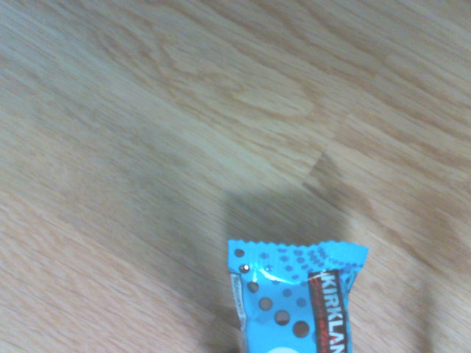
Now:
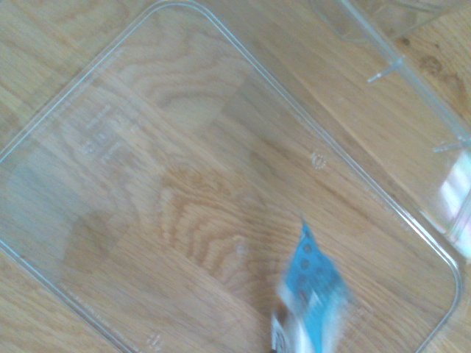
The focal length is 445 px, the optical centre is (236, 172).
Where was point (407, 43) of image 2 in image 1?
out of view
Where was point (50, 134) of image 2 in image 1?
out of view
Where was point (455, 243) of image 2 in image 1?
out of view
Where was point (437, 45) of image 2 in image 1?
out of view
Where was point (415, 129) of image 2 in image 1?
out of view
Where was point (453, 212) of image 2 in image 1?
out of view
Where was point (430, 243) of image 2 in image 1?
out of view
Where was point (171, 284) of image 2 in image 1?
out of view
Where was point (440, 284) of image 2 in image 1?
out of view
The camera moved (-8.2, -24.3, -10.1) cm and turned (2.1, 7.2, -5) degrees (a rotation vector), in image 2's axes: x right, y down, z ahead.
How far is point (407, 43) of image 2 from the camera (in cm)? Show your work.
In image 1: out of view, so can't triangulate
Depth ≈ 25.0 cm
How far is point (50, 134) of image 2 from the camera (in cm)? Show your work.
In image 1: out of view, so can't triangulate
Depth ≈ 22.0 cm
